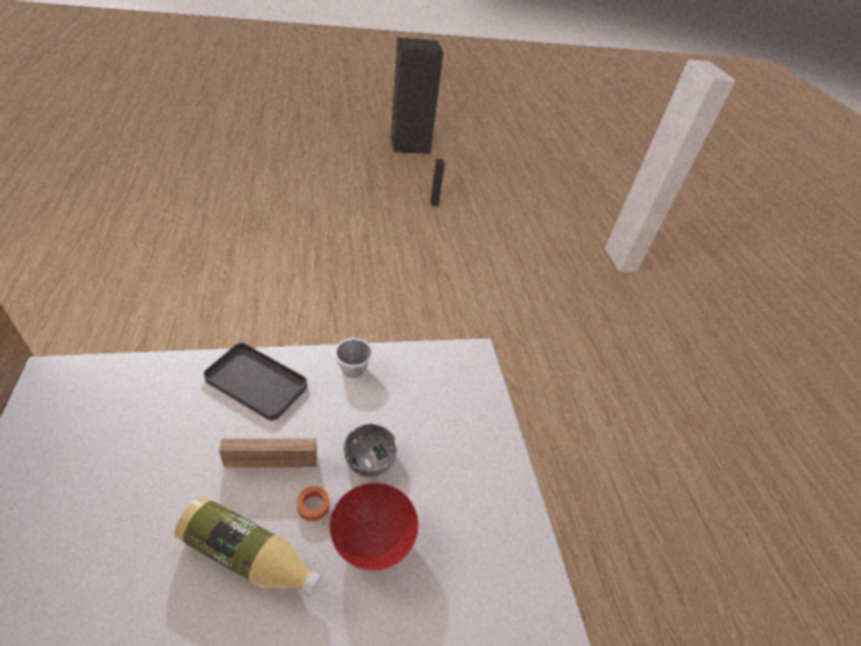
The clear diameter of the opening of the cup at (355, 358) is 0.067 metres.
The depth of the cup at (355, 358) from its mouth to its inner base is 0.049 metres.
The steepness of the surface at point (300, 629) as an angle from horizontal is 0°.
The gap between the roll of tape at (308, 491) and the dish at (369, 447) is 0.055 metres.
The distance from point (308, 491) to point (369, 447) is 0.129 metres.
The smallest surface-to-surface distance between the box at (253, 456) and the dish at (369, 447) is 0.043 metres.
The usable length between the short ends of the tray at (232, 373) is 0.168 metres.
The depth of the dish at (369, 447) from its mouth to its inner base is 0.025 metres.
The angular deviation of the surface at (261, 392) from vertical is 90°.
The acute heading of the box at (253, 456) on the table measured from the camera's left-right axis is 4°.
